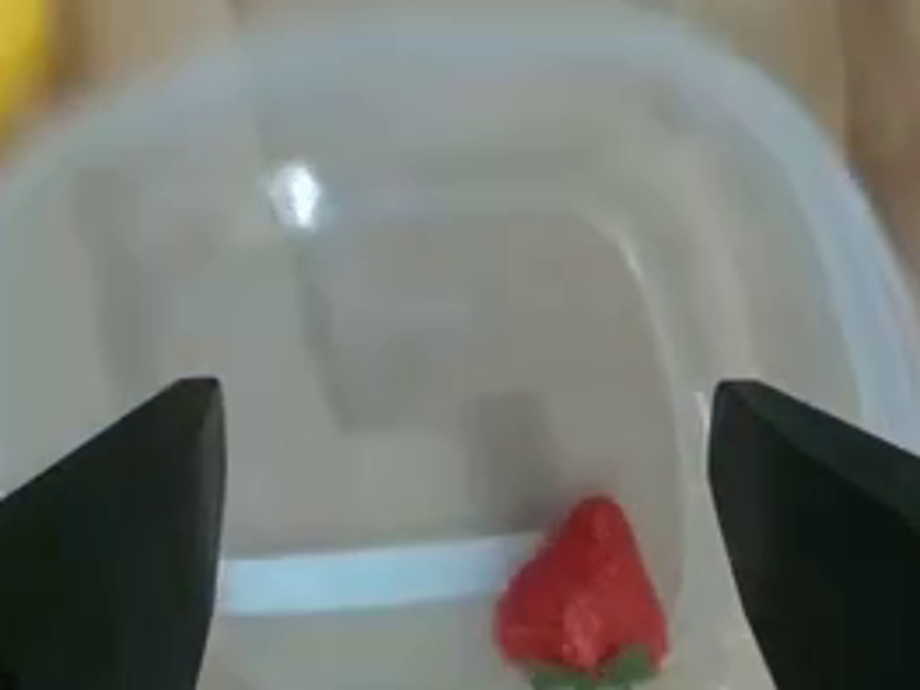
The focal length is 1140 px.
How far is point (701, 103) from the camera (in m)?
0.237
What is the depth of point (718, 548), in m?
0.241
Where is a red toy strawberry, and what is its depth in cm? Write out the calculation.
Location: (578, 607)
Opposite edges: (497, 614), (641, 678)
Span in pixels = √((641 − 497)² + (678 − 614)²) = 158 px
True span ≈ 3.1 cm
Depth = focal length × true span / span in pixels = 1140 × 3.1 / 158 = 22.4 cm
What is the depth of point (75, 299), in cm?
25.3
